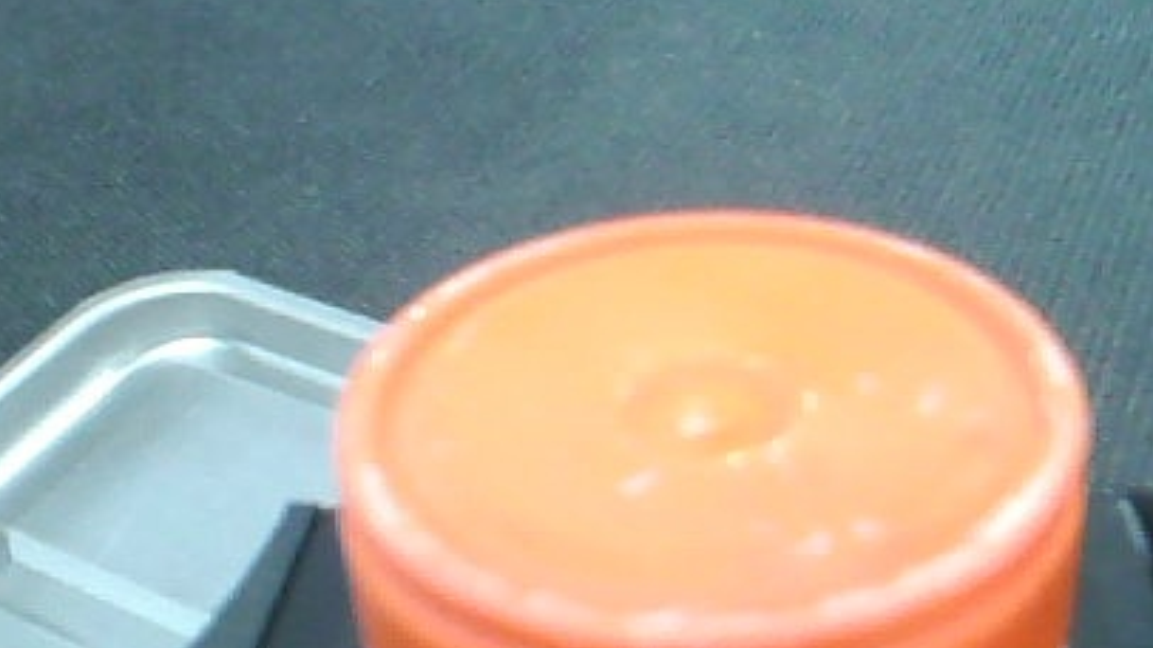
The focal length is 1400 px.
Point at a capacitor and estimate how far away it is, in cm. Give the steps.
Position in the image: (714, 518)
Opposite edges: (350, 575), (1077, 575)
Apparent size = 1077 - 350 = 727 px
Real size ≈ 3.7 cm
Depth = focal length · real size / apparent size = 1400 · 3.7 / 727 = 7.1 cm
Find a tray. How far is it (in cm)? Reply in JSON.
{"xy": [26, 558], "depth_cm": 17.3}
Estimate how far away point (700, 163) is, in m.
0.24
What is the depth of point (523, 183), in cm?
23.8
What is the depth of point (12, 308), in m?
0.21
